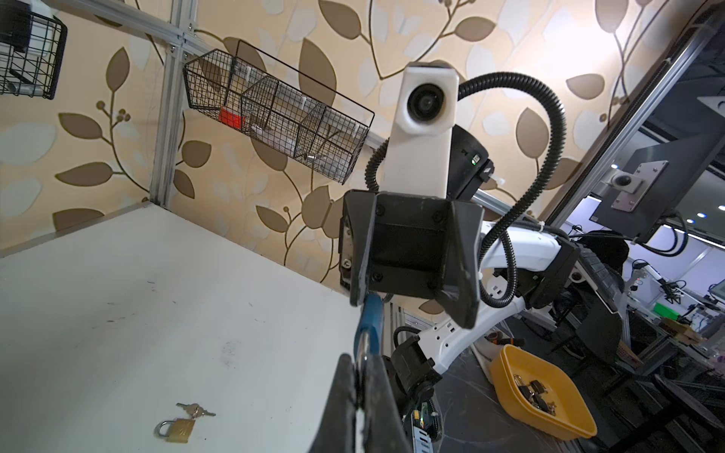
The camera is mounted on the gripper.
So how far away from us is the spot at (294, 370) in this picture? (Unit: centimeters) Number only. 49.5
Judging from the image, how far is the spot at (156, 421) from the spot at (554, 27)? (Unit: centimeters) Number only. 97.9
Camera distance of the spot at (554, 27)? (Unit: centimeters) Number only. 54.4
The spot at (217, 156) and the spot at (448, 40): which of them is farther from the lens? spot at (217, 156)
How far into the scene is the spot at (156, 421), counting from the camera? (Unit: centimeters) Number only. 34.9
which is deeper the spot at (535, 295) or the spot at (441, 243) spot at (535, 295)
